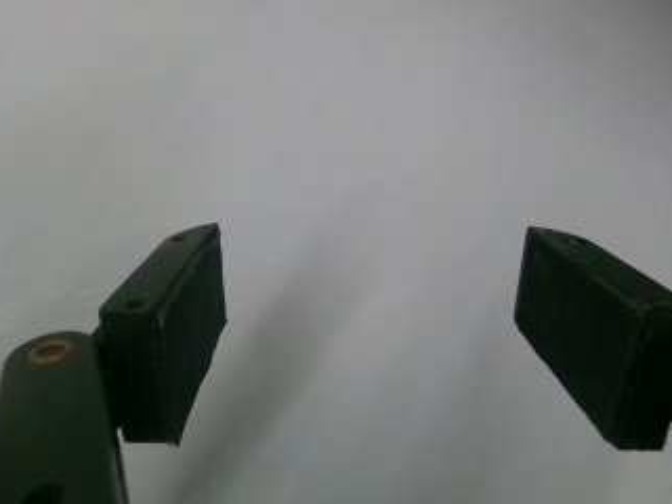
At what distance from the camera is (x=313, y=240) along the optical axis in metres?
0.164

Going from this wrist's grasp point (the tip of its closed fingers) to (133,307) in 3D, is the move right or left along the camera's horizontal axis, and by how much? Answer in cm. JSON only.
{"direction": "left", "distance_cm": 4.0}

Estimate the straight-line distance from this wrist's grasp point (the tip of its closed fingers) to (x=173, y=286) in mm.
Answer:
49

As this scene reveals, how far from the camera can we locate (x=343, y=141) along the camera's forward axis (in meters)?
0.181

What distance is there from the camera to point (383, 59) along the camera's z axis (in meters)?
0.199

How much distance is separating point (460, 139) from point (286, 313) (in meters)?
0.104

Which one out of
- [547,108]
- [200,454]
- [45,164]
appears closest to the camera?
[200,454]

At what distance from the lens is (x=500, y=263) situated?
0.176m

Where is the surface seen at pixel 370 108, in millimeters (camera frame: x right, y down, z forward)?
(14, -60, 189)

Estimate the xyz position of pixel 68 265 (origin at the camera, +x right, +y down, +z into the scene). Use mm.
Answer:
(-86, 4, 144)

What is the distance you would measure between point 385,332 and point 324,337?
0.021 m

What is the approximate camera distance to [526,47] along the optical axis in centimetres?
21.9

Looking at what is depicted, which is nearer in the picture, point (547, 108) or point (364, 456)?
point (364, 456)

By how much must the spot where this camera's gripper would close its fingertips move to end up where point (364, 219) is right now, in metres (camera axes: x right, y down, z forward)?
(0.003, -0.014, 0.059)

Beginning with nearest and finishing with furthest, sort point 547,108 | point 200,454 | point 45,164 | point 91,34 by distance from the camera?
point 200,454 → point 45,164 → point 91,34 → point 547,108

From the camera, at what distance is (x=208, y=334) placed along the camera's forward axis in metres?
0.096

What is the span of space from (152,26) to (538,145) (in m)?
0.169

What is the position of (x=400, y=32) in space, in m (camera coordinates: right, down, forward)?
(0.029, -0.100, 0.207)

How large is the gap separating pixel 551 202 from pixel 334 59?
0.356ft

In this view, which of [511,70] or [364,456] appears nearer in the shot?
[364,456]

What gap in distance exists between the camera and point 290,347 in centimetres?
15.0

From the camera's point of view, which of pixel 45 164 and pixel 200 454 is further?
pixel 45 164

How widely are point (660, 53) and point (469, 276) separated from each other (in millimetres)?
171

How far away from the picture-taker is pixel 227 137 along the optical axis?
0.561 feet

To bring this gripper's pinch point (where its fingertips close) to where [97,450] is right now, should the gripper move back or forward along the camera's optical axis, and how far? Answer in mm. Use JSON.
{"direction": "back", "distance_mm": 60}

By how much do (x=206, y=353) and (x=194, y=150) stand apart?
0.096m

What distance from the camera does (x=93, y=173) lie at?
15.6 cm
